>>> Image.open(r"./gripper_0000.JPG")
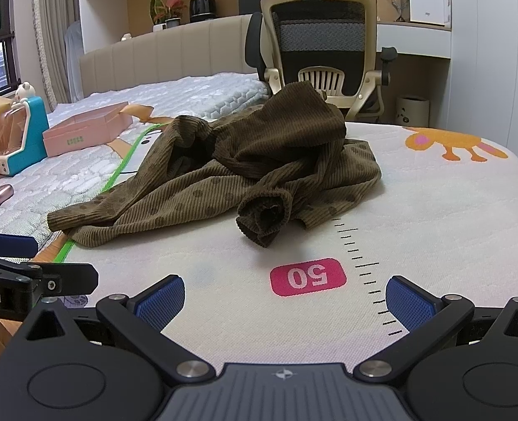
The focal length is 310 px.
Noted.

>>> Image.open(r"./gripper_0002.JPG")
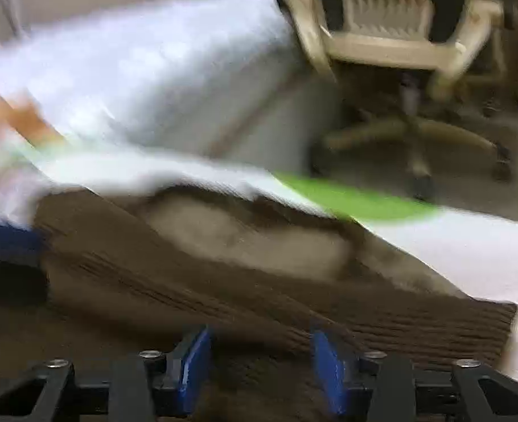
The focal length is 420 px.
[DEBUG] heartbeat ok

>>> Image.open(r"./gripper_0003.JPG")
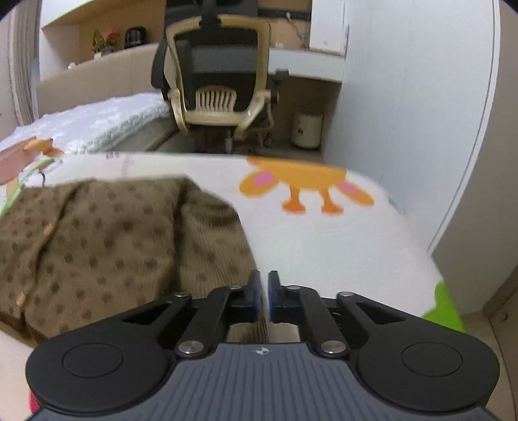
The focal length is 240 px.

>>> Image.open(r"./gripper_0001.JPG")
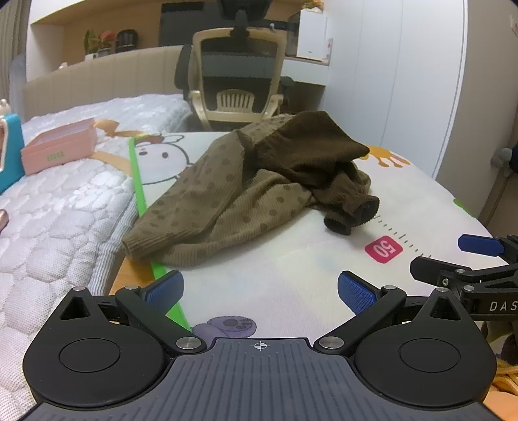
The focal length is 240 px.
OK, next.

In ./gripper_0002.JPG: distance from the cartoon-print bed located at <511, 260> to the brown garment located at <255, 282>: 0.14 m.
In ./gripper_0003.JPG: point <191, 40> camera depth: 0.79 m.
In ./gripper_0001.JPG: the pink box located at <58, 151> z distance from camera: 0.39 m.
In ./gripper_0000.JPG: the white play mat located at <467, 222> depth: 0.27 m.
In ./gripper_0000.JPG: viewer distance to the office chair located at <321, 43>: 1.11 m.
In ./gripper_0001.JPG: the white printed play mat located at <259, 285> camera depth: 0.22 m.
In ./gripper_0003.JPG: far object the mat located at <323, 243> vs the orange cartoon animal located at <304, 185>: The orange cartoon animal.
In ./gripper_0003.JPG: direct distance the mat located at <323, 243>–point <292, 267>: 0.05 m.
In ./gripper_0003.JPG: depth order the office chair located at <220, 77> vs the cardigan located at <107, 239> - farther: The office chair.
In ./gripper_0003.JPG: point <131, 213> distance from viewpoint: 0.20 m.
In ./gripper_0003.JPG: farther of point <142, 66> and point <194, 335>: Point <142, 66>.
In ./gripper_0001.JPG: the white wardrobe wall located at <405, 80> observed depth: 0.78 m.
